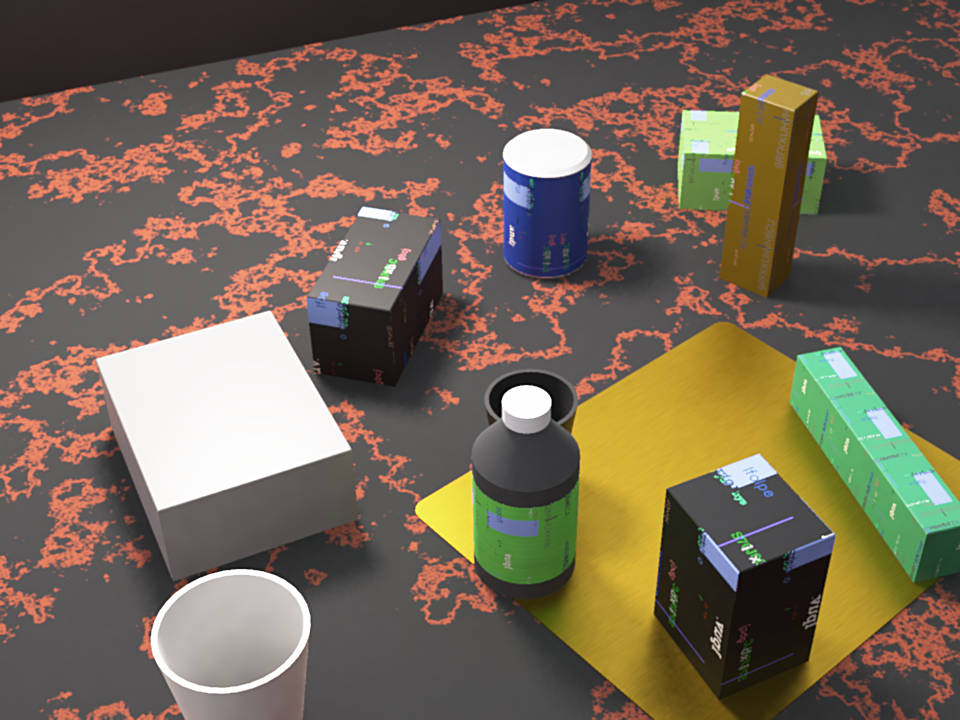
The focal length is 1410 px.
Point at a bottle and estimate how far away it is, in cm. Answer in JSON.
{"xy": [525, 499], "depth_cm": 88.2}
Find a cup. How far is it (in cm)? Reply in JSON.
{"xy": [235, 647], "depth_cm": 86.2}
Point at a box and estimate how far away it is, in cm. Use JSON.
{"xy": [227, 443], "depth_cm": 96.4}
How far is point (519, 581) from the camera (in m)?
0.93
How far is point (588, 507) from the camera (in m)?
1.01
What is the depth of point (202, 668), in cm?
85.4
